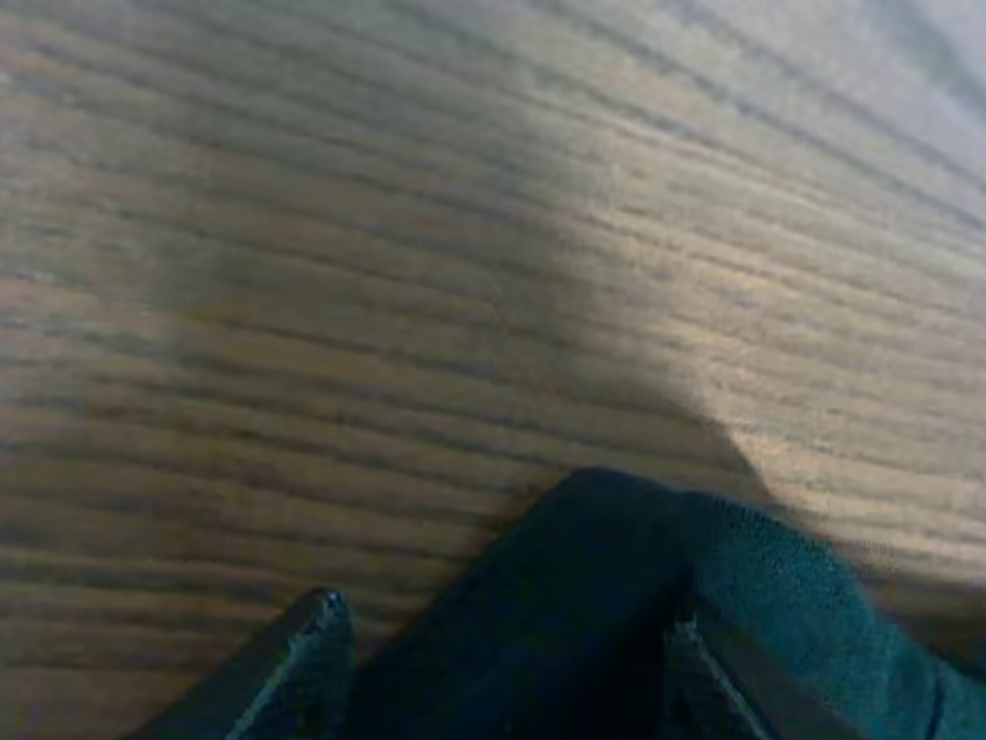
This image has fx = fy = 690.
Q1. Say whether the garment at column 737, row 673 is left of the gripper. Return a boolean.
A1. false

